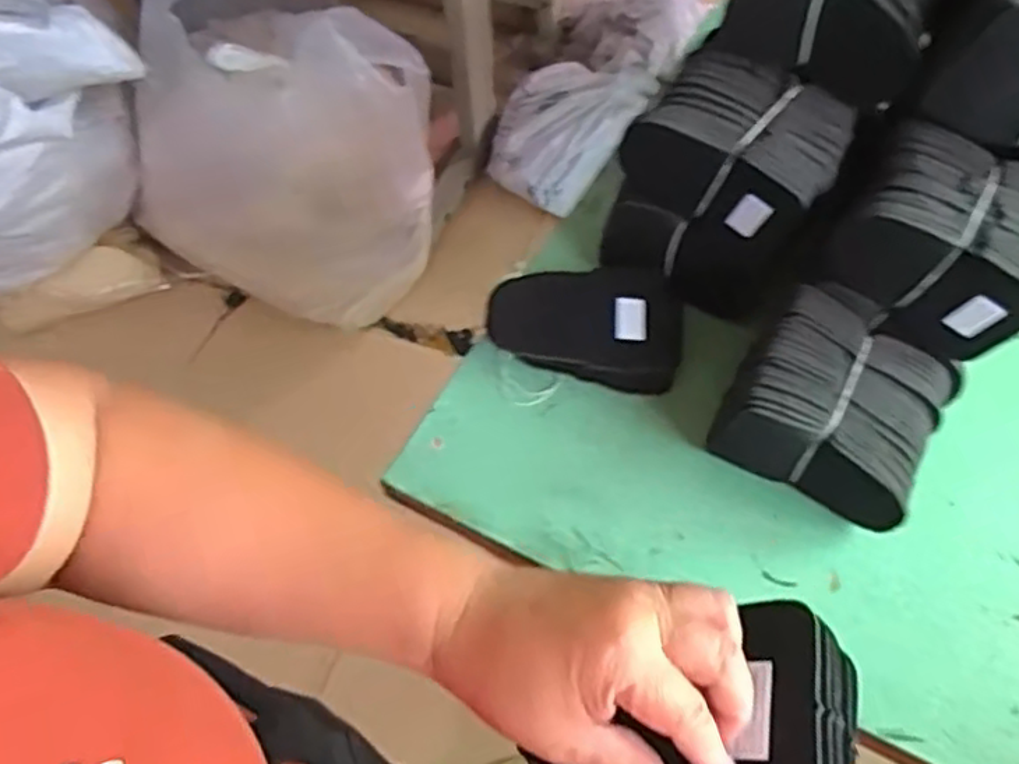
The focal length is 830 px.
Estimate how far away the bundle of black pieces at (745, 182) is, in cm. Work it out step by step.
Edge pixels: (786, 72), (681, 298)
Real span ≈ 20.9 cm
Span in the image = √((786 - 681)² + (298 - 72)²) = 249 px
Distance = focal length × real span / span in the image = 830 × 20.9 / 249 = 69.7 cm
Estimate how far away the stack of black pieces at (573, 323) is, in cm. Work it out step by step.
Edge pixels: (486, 314), (683, 336)
Real span ≈ 17.1 cm
Span in the image = √((683 - 486)² + (336 - 314)²) = 198 px
Distance = focal length × real span / span in the image = 830 × 17.1 / 198 = 71.7 cm
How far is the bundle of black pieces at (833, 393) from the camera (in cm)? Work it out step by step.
Edge pixels: (745, 355), (927, 446)
Real span ≈ 15.8 cm
Span in the image = √((927 - 745)² + (446 - 355)²) = 203 px
Distance = focal length × real span / span in the image = 830 × 15.8 / 203 = 64.6 cm
